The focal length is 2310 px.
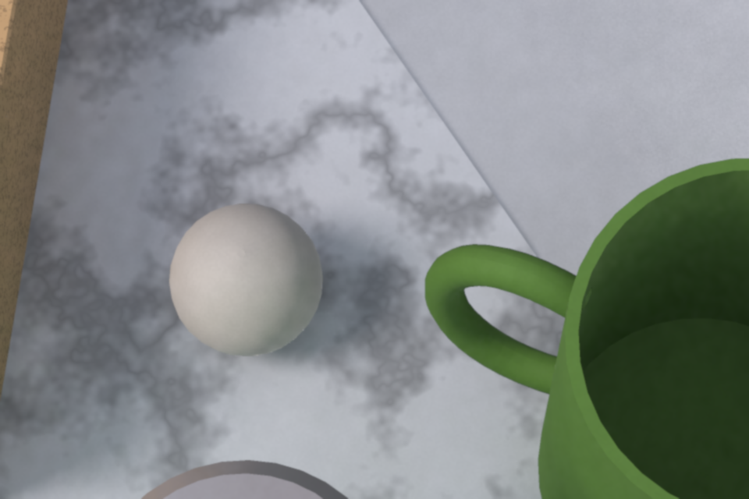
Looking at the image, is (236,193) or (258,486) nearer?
(258,486)

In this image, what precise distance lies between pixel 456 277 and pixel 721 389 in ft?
0.351

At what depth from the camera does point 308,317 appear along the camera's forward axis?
1.978ft

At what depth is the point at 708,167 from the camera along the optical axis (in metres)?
0.523

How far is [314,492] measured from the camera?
0.484 meters

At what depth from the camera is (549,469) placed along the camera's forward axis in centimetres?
57.7

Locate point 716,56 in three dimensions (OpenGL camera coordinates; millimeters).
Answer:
(97, 55, -653)

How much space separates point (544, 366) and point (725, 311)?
5.7cm

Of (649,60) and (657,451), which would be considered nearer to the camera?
(657,451)

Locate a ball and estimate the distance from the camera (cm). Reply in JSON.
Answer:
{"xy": [246, 279], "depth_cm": 58.9}

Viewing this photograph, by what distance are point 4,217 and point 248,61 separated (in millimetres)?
92

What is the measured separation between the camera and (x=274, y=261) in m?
0.591

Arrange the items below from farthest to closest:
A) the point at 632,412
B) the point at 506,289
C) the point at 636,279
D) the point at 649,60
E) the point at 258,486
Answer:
1. the point at 649,60
2. the point at 632,412
3. the point at 636,279
4. the point at 506,289
5. the point at 258,486

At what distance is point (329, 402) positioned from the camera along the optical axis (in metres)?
0.618

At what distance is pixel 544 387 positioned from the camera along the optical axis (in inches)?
23.20

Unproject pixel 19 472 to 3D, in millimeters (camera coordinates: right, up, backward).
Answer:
(-94, -59, -612)

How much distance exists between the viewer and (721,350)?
617 millimetres

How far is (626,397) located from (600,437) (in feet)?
0.373
